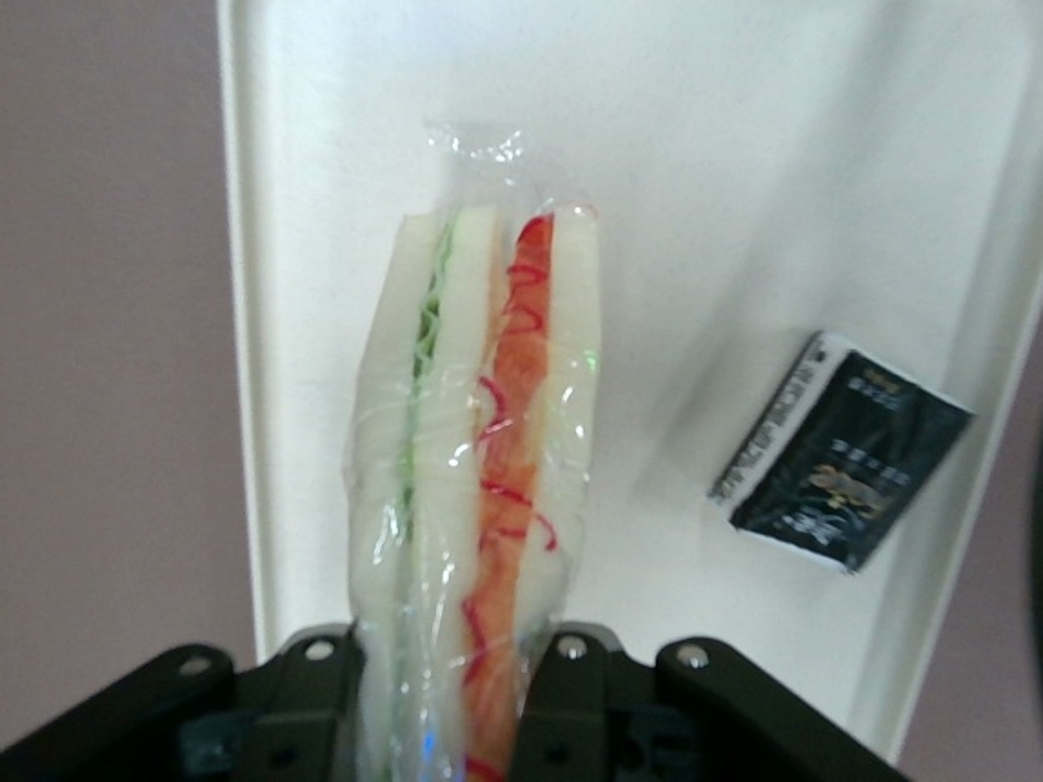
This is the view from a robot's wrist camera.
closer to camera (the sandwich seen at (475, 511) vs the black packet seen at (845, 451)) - the sandwich
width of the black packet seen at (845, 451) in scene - 5.6 centimeters
